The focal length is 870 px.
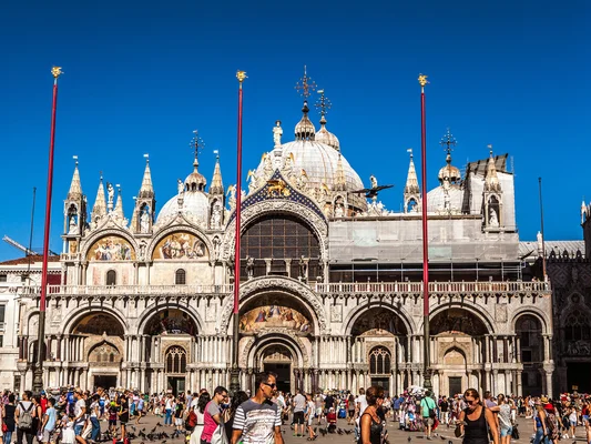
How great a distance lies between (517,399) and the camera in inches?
1782

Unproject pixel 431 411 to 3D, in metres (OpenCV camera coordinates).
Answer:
(4.46, 6.18, 28.41)

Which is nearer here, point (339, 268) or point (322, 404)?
point (322, 404)

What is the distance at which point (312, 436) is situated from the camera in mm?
28709

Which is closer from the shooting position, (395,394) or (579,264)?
(395,394)

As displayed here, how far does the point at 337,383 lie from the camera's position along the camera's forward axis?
48.6 m

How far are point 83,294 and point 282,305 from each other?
11.8 metres

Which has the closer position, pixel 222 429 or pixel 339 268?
pixel 222 429

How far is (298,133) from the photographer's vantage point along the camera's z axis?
73.2 m

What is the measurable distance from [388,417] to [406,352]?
783 cm

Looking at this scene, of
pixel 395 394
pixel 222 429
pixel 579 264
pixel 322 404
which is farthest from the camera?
pixel 579 264

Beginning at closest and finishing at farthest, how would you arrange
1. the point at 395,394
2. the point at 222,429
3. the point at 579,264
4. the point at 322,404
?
the point at 222,429
the point at 322,404
the point at 395,394
the point at 579,264

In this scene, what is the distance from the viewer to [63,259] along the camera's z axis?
54.4 m

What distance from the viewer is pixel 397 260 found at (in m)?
51.8

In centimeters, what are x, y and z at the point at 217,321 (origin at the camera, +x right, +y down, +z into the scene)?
(-449, 574, 5018)

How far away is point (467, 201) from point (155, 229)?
24.6m

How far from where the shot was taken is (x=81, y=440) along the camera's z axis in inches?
760

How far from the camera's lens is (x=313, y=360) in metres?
50.1

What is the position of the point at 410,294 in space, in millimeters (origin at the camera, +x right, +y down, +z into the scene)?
(6537, 4118, 49275)

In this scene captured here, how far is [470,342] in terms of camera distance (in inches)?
1974

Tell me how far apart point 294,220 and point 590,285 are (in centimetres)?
2020

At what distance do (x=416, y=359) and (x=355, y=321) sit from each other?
13.4 feet

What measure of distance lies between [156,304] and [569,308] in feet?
86.7
